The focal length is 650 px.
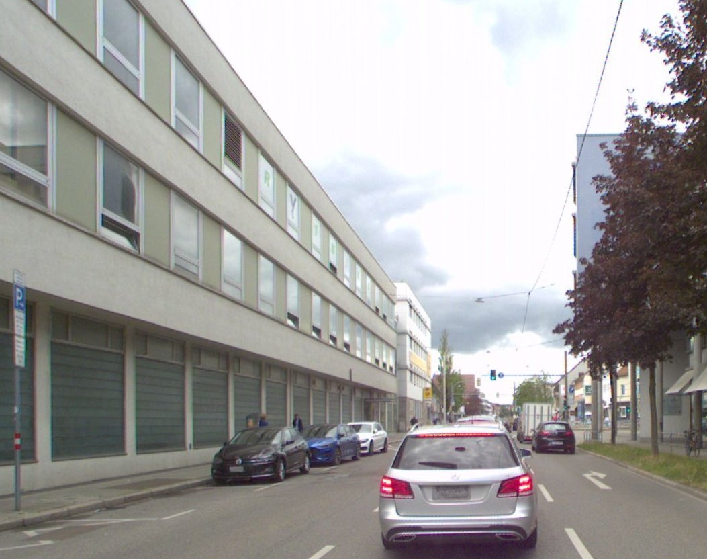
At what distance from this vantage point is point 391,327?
55904mm

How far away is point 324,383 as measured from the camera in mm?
38168

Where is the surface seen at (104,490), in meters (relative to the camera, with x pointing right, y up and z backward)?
(-5.38, -4.61, -14.93)

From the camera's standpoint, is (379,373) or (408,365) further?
(408,365)

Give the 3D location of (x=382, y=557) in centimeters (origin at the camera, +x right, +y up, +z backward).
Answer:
(30, -301, -684)

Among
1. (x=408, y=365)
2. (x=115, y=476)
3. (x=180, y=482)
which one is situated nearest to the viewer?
(x=180, y=482)

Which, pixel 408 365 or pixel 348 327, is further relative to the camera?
pixel 408 365

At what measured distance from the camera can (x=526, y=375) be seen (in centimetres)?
5972

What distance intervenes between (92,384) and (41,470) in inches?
103

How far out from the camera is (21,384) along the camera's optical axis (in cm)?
1500

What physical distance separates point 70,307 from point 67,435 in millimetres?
2964

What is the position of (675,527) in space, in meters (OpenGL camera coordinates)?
(4.49, -3.35, -8.06)

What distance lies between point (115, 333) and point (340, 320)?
21.3 meters

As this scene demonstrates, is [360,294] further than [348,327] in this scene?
Yes

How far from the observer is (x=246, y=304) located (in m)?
25.3

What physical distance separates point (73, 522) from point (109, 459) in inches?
252

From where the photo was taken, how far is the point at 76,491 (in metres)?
14.8

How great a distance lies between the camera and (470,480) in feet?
21.3

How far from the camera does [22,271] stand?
14084 millimetres

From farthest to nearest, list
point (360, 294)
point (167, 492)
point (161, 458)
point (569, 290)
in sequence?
point (360, 294)
point (569, 290)
point (161, 458)
point (167, 492)

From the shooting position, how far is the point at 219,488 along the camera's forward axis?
54.0 ft

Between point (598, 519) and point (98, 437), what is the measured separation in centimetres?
1296

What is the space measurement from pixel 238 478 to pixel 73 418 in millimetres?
3935
